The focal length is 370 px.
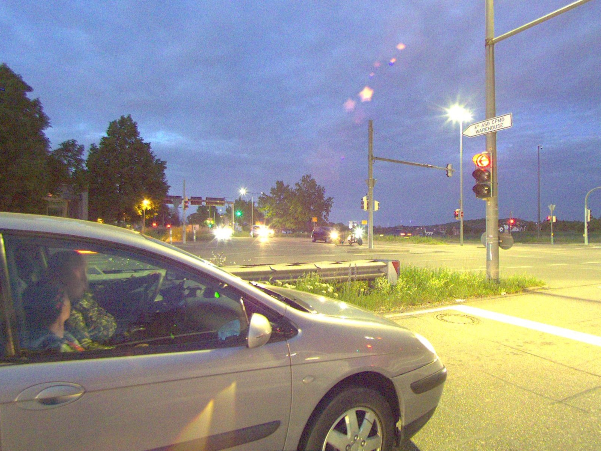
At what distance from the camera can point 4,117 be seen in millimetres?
25041

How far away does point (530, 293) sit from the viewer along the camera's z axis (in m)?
8.48

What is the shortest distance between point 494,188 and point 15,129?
32022 millimetres

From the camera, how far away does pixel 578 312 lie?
21.8 feet

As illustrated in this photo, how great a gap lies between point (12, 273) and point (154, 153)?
1663 inches

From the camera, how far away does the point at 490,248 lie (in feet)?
31.4

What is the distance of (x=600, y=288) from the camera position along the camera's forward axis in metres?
9.43

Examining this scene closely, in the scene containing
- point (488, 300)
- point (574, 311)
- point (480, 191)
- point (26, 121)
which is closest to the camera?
point (574, 311)

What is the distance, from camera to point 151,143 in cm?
4295

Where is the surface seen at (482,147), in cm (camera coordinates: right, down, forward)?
(479, -198, 966)

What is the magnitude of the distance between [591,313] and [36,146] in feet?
106

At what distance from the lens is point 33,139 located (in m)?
26.9

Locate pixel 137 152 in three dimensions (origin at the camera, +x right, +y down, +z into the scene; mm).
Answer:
(-17570, -7557, 40329)

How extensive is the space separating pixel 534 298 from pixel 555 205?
121 feet

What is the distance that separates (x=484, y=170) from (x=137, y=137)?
42.3 meters

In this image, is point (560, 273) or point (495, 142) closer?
point (495, 142)

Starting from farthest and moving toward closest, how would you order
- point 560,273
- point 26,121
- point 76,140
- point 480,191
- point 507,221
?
point 507,221 > point 76,140 > point 26,121 > point 560,273 > point 480,191

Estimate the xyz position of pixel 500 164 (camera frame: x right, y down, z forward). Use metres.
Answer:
(5.25, -1.54, 9.61)

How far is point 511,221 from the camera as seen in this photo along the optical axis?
1866 inches

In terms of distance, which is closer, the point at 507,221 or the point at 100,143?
the point at 100,143

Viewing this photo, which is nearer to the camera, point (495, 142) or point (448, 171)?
point (495, 142)

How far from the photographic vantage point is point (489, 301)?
756 cm

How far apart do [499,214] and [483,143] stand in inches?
75.7
